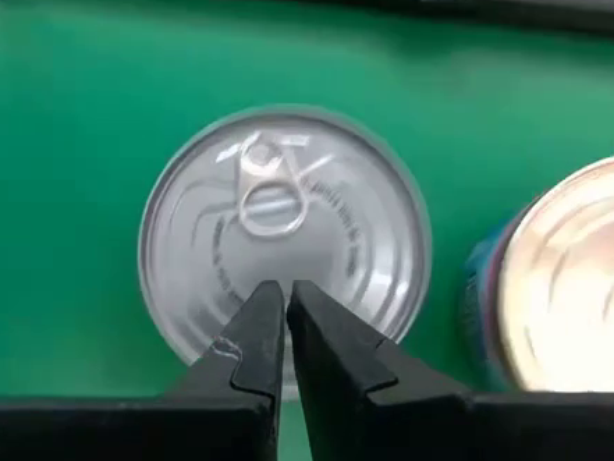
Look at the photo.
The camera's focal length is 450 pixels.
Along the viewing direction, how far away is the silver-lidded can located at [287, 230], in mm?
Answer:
129 millimetres
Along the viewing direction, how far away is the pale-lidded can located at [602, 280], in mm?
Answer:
126 millimetres
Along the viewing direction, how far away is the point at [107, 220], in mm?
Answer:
166 millimetres
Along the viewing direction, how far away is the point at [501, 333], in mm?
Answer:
125 millimetres
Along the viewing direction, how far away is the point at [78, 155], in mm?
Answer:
169 millimetres
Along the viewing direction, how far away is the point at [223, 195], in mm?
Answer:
129 millimetres
